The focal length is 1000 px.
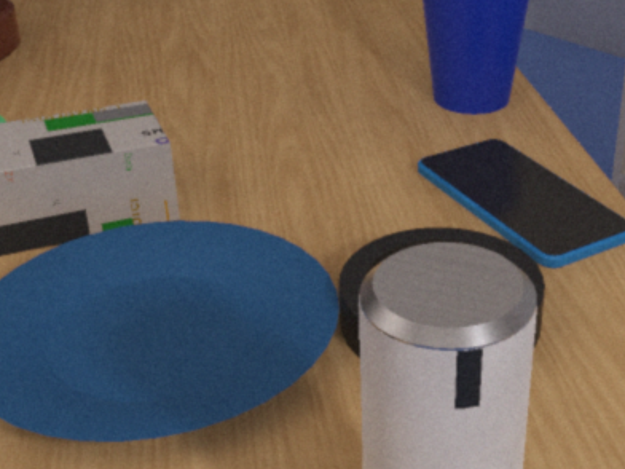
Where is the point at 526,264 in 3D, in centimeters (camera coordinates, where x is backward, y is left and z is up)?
(-50.0, -10.8, -1.5)

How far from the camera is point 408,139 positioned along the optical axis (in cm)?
68.1

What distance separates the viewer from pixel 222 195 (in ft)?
2.05

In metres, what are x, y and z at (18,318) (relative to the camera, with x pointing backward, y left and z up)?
(-0.505, 0.140, -0.040)

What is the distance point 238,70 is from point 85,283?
0.31 metres

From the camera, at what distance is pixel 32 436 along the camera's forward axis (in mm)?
448

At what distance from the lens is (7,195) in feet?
1.83

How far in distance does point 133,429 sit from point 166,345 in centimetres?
7.1

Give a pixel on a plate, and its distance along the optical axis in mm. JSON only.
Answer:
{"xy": [147, 331], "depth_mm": 502}

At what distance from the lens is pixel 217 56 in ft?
2.70

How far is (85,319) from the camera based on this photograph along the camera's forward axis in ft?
1.68

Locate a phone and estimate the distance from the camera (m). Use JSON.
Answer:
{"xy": [526, 203], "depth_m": 0.584}

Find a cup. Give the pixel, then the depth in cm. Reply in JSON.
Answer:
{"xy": [474, 26], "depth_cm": 67.0}

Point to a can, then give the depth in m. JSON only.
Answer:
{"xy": [444, 423], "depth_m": 0.289}

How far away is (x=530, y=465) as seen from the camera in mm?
413

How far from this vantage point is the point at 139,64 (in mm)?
811
